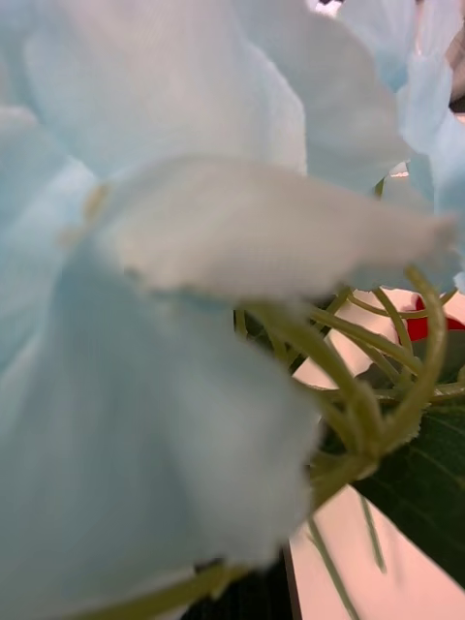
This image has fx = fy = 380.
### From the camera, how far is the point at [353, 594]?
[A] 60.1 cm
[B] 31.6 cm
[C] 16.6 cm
B

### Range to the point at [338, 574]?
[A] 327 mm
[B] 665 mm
A

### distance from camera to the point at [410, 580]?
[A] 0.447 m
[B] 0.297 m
B

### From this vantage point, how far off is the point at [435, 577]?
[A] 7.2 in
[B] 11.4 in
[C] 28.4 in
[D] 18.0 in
B

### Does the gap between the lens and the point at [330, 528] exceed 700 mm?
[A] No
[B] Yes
A

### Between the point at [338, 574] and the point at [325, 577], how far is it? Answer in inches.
0.5 in

